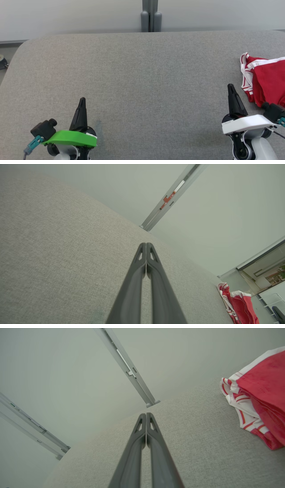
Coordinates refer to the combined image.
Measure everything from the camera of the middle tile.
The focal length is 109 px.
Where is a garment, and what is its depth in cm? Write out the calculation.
Pixel: (236, 304)
Edges: (226, 309), (251, 298)
Size in the image = √((251 - 226)² + (309 - 298)²) = 27 px
Actual size ≈ 10.0 cm
Depth = focal length × actual size / size in the image = 109 × 10.0 / 27 = 40.4 cm
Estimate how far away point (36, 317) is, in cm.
11.6
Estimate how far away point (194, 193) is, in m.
0.652
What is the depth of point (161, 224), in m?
0.770
